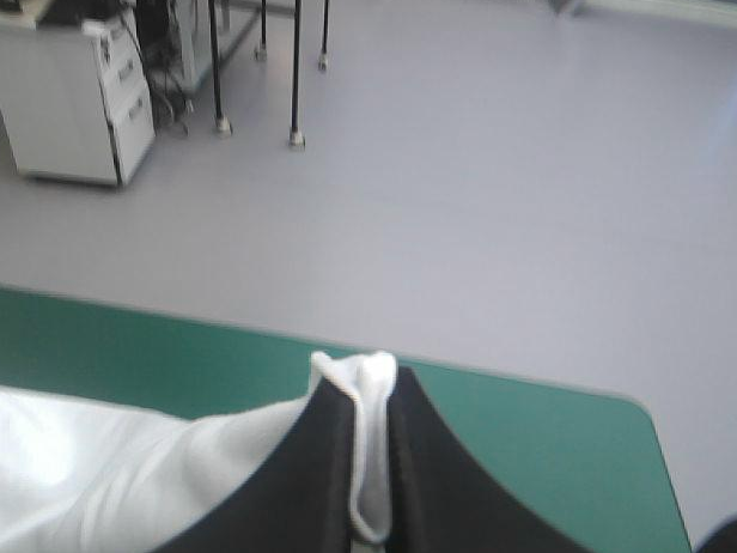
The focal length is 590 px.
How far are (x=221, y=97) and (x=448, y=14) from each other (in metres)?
2.03

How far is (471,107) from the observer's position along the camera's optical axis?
309.5cm

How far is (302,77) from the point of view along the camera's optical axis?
10.243 feet

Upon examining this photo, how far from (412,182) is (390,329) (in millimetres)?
862

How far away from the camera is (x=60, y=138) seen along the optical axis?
2.13 metres

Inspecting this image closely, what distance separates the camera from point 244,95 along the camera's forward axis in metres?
2.93

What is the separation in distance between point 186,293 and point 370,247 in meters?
0.67

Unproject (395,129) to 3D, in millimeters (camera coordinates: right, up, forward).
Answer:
(130, 707, 2823)

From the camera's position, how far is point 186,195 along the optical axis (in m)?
2.28

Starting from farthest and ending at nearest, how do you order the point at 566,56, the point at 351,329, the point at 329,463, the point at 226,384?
the point at 566,56
the point at 351,329
the point at 226,384
the point at 329,463

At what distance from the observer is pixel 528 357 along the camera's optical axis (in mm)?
1851

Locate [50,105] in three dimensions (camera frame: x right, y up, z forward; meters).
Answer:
(-1.105, 0.594, 2.042)

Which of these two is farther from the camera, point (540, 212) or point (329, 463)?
point (540, 212)

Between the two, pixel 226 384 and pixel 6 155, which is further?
pixel 6 155

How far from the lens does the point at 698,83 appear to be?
3.67 m

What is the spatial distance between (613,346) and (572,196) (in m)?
0.86

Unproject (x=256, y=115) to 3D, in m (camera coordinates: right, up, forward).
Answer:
(-0.534, 0.769, 2.793)

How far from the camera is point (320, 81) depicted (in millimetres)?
3109

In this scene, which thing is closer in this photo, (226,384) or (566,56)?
(226,384)

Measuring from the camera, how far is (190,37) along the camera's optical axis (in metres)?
2.55

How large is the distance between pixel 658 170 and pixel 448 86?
1.16 metres

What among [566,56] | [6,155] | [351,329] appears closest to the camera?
[351,329]

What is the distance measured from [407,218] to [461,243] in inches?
9.38
